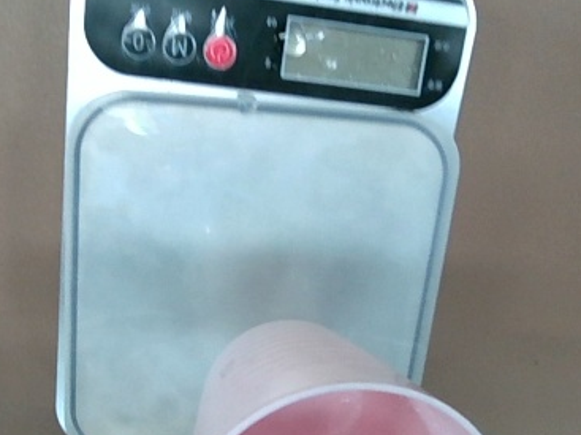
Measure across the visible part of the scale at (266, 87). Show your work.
Physical size ≈ 14.4 cm
Edge pixels: (65, 188), (451, 205)
Size in the image = sqrt((451 - 65)^2 + (205 - 188)^2) = 386 px
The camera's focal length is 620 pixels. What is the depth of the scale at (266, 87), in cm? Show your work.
Distance = focal length * physical size / size in the image = 620 * 14.4 / 386 = 23.1 cm
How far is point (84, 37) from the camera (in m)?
0.216
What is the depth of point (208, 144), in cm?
22.1
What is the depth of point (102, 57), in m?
0.218
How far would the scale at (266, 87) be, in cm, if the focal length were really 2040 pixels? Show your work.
Distance = focal length * physical size / size in the image = 2040 * 14.4 / 386 = 76.1 cm
